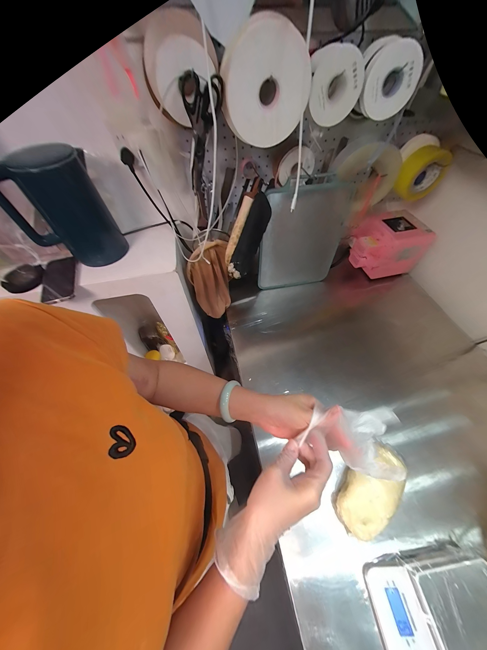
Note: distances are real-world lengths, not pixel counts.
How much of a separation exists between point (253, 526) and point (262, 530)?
11 millimetres

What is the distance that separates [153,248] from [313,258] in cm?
55.5

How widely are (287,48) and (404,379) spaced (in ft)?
3.43

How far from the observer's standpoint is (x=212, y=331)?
1149 millimetres

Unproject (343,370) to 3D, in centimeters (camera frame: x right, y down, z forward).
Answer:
(51.6, 23.4, 108.7)

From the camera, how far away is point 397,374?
884 mm

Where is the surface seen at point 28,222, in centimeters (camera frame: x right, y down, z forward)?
(-53.8, -25.6, 52.6)

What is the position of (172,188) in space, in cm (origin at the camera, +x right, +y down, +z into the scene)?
(-22.3, -42.6, 66.0)

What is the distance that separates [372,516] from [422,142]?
0.97 meters

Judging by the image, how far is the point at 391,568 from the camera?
41.6 centimetres

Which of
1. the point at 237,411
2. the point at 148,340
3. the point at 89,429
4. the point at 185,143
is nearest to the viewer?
the point at 89,429

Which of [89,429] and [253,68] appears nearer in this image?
[89,429]

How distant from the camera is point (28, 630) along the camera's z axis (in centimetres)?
11.6

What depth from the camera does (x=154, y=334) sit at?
110.2 centimetres

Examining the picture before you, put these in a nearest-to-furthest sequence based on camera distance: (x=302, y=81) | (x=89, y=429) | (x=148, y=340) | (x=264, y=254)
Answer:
(x=89, y=429) → (x=302, y=81) → (x=264, y=254) → (x=148, y=340)

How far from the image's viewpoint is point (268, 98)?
390 mm

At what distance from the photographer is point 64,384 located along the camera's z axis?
0.569 feet

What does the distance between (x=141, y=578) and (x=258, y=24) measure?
0.69m

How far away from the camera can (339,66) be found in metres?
0.37

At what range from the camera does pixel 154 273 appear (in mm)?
588

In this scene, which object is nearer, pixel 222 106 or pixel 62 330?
pixel 62 330

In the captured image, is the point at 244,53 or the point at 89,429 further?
the point at 244,53

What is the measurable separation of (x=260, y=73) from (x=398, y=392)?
109.1 centimetres
